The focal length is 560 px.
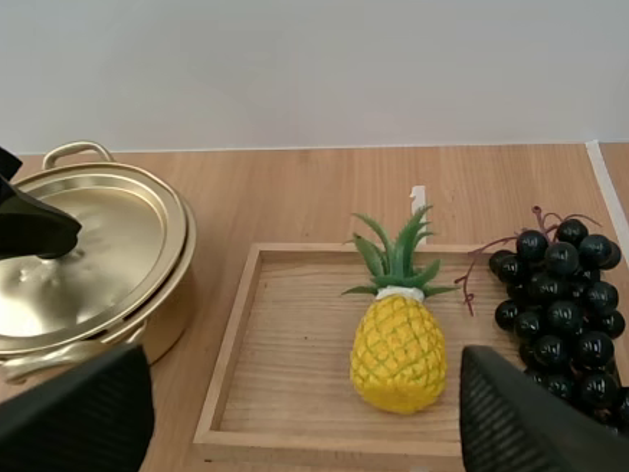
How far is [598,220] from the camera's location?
0.437 metres

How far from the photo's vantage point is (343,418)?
352 millimetres

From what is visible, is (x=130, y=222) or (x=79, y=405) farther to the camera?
(x=130, y=222)

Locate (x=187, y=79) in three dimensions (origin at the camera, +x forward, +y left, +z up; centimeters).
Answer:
(51.6, 11.4, 14.2)

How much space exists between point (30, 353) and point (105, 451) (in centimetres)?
26.6

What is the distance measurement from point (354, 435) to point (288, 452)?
4.1 centimetres

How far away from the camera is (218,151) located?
0.573m

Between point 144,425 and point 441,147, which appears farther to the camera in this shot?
point 441,147

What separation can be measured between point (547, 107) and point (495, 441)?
0.457 metres

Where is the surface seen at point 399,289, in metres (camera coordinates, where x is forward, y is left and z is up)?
(0.351, -0.054, -0.034)

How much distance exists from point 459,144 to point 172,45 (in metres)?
0.276

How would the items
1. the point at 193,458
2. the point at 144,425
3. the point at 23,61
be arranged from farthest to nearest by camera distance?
the point at 23,61 > the point at 193,458 > the point at 144,425

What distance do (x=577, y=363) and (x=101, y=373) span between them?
28.6 cm

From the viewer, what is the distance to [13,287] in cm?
37.6

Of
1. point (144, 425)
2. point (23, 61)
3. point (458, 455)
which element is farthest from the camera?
point (23, 61)

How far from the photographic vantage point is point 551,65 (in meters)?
0.452

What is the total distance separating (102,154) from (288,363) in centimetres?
22.6

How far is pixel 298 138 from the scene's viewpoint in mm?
550

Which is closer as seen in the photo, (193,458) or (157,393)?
(193,458)

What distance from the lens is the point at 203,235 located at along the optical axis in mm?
494

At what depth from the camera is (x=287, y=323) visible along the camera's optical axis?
0.407 metres

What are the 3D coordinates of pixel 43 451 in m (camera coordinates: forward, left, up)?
(0.085, 0.039, -0.031)

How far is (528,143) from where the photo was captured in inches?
20.25
